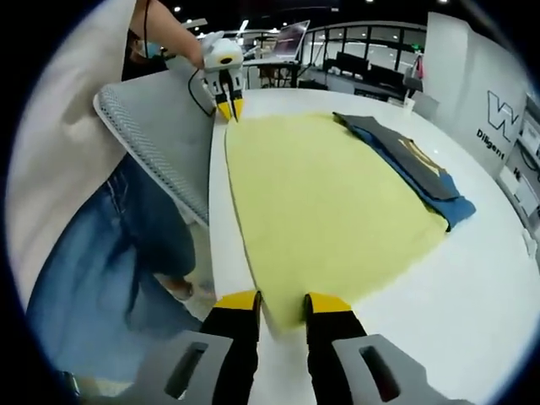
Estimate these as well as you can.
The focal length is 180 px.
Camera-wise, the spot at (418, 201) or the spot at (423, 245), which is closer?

The spot at (423, 245)

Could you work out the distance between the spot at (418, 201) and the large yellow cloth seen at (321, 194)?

6.0 in

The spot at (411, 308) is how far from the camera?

4.2 in

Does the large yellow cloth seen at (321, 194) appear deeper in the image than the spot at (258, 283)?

Yes

